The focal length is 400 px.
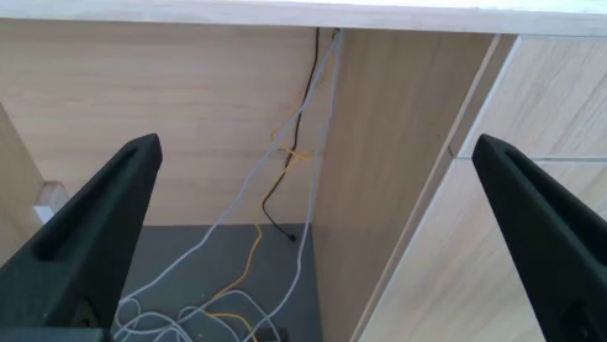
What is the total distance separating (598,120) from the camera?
41.6 cm

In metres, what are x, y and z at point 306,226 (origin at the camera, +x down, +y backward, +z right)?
(0.170, -1.259, 0.008)

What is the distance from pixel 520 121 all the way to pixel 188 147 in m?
0.781

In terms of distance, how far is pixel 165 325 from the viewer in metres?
1.068

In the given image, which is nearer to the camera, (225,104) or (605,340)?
(605,340)

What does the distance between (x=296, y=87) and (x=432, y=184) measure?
1.638 feet

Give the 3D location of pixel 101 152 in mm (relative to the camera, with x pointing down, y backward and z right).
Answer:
(-46, -999, -503)

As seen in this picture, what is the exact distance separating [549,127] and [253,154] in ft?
2.384

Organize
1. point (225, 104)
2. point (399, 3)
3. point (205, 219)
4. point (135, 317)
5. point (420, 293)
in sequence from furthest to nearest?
point (205, 219), point (135, 317), point (225, 104), point (420, 293), point (399, 3)

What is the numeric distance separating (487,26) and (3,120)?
97.8cm

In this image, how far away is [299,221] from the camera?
1.267 m

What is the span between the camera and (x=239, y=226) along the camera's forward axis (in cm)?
124.2

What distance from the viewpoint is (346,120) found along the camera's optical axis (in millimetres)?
812

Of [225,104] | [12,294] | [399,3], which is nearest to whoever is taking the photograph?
[12,294]

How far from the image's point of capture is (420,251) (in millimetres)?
535

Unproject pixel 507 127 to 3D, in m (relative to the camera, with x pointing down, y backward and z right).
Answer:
(-0.043, -0.411, 0.202)

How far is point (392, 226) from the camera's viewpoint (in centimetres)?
56.7

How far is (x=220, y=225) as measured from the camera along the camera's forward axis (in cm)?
124.1

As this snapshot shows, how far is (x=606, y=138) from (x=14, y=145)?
3.593 feet

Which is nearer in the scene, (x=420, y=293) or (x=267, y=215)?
(x=420, y=293)

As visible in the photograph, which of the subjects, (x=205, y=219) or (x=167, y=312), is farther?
(x=205, y=219)

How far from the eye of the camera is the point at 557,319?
0.309 ft

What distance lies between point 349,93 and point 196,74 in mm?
325
